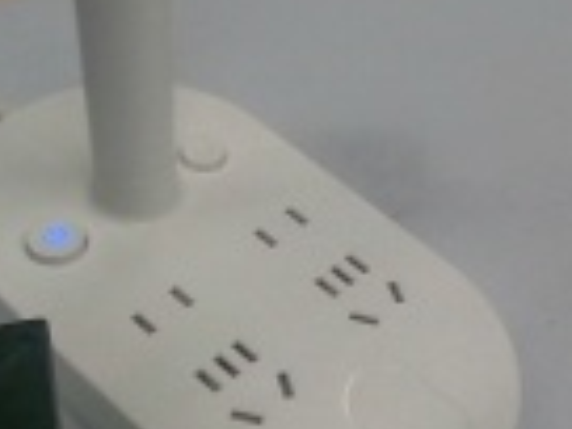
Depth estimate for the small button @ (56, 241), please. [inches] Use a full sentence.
The small button @ (56, 241) appears at a camera distance of 10.1 in.
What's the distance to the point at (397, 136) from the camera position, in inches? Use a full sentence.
The camera's distance to the point at (397, 136) comes out to 13.7 in.
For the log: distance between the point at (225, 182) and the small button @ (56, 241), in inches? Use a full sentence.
The distance from the point at (225, 182) to the small button @ (56, 241) is 2.0 in.
